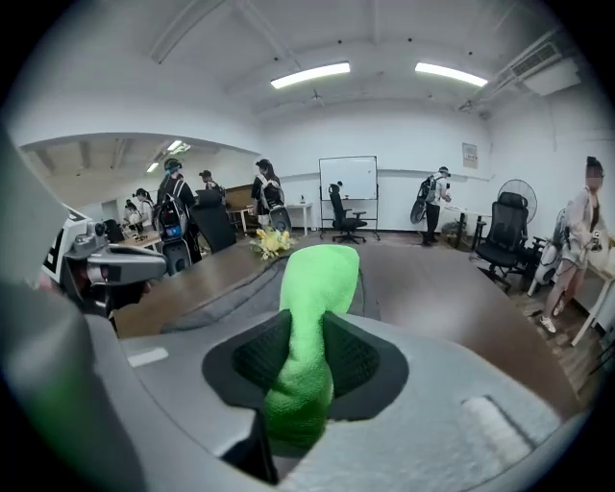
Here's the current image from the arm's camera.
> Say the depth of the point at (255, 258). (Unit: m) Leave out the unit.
0.62
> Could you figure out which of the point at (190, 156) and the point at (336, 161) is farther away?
point at (190, 156)
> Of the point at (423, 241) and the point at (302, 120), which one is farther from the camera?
point at (302, 120)
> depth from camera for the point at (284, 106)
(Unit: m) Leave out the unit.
2.60
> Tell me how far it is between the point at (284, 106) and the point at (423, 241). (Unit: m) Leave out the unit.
4.18
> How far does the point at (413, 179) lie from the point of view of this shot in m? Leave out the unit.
2.58
